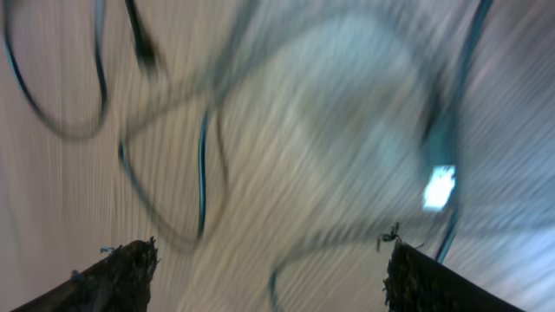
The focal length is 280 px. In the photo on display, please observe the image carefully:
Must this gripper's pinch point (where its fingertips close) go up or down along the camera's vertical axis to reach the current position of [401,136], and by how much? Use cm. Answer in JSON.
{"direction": "up", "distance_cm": 4.4}

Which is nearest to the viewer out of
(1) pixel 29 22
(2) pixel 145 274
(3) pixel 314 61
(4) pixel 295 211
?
(2) pixel 145 274

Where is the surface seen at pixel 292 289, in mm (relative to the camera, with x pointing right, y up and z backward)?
(14, -108, -224)

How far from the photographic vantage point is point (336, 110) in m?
0.16

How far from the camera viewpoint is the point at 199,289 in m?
0.29

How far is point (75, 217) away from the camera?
0.37 metres

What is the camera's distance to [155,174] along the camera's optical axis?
0.26 meters

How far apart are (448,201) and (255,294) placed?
179 mm

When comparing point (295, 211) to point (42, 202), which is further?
point (42, 202)

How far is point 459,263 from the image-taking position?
0.15 metres

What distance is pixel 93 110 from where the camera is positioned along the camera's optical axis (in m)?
0.27

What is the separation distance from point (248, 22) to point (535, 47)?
0.444 ft

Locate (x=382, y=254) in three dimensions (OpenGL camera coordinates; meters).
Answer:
(0.068, -0.062, -0.176)

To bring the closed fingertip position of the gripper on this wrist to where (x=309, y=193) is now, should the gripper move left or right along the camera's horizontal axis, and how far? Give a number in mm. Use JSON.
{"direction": "right", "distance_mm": 23}

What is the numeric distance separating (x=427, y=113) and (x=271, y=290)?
0.603 feet

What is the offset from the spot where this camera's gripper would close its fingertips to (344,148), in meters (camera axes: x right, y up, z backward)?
(0.041, 0.038, -0.069)

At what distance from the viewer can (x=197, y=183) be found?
0.23m

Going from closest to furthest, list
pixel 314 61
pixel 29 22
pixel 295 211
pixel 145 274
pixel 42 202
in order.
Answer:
1. pixel 145 274
2. pixel 314 61
3. pixel 295 211
4. pixel 29 22
5. pixel 42 202

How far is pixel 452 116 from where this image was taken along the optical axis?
5.23 inches

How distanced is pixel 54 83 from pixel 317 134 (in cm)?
28.0

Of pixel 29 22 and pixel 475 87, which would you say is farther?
pixel 29 22

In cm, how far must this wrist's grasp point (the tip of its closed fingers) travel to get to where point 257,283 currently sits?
16.6

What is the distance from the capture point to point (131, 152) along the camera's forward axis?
0.26 meters

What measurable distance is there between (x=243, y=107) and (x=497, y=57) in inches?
5.30

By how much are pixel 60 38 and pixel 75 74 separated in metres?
0.03

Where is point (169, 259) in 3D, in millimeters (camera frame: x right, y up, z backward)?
(-111, -110, -295)

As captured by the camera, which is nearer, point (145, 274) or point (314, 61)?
point (145, 274)
